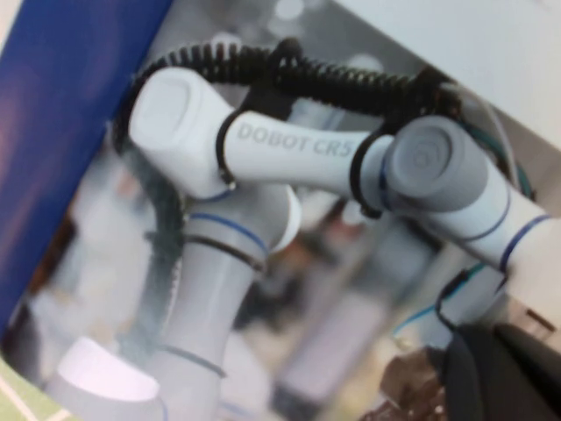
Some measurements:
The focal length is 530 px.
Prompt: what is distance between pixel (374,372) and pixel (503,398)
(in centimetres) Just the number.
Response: 5.0

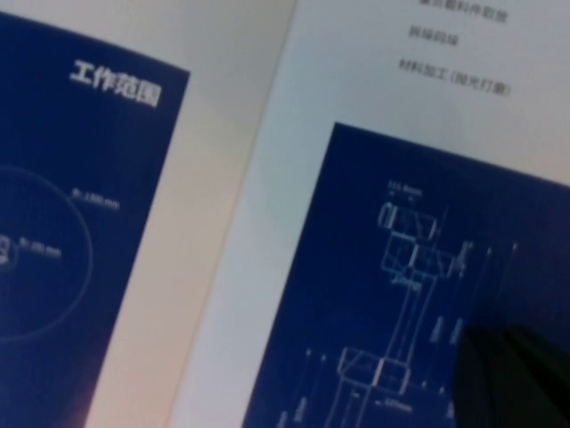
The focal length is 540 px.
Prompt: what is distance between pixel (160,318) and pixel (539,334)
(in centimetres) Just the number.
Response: 8.0

